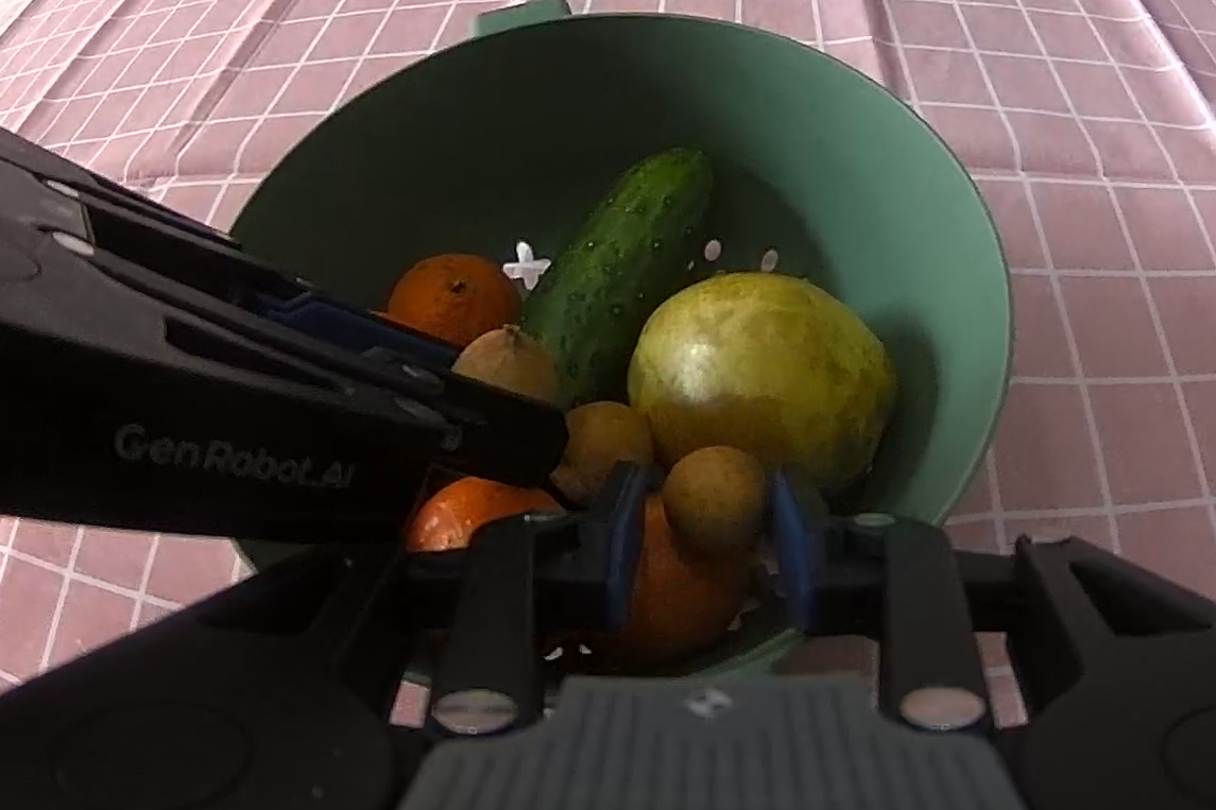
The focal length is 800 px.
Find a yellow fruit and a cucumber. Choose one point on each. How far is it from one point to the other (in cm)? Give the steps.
Yellow fruit: at (714, 495), depth ≈ 14.0 cm
Cucumber: at (619, 270), depth ≈ 22.4 cm
Difference in the image plane ≈ 5.0 cm
Depth difference = 22.4 − 14.0 = 8.4 cm
Total distance = √(difference in the image plane² + depth difference²) = √(5.0² + 8.4²) = 9.8 cm
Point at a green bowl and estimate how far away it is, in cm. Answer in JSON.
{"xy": [490, 144], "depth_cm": 24.8}
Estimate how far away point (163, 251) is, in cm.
12.9
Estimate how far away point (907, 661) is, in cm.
6.5
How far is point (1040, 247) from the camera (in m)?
0.282
